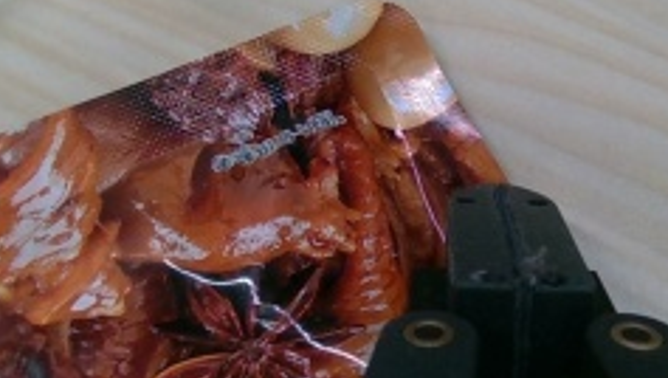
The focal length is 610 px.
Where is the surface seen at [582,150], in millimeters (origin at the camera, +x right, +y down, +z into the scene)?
(53, -8, 124)

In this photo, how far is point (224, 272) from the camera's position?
0.096 metres

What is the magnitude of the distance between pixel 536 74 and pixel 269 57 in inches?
2.33

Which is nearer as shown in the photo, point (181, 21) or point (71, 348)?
point (71, 348)

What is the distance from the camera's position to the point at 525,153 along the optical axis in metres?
0.125

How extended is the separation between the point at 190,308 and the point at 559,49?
9.7 centimetres

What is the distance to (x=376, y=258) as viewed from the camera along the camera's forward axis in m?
0.094

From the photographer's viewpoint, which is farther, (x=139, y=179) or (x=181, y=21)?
(x=181, y=21)

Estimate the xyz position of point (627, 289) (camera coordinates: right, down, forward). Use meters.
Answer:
(0.057, 0.020, 0.113)

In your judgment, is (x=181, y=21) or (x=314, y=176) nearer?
(x=314, y=176)

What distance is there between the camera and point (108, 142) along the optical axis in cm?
12.3

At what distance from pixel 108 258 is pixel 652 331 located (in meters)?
0.077

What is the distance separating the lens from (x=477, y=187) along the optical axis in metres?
0.097

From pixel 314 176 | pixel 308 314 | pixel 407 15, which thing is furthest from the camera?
pixel 407 15

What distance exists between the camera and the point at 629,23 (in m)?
0.138

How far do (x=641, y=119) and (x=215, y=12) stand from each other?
0.098 metres

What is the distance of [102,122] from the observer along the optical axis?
13.3cm

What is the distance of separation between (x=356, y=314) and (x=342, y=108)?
0.052m

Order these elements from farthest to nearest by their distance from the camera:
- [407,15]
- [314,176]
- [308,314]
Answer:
1. [407,15]
2. [314,176]
3. [308,314]

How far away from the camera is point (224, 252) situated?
0.317ft

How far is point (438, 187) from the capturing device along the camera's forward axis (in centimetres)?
10.3

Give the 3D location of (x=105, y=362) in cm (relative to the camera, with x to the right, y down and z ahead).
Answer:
(-3.1, 2.4, 9.2)

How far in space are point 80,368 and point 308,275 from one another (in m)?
0.034
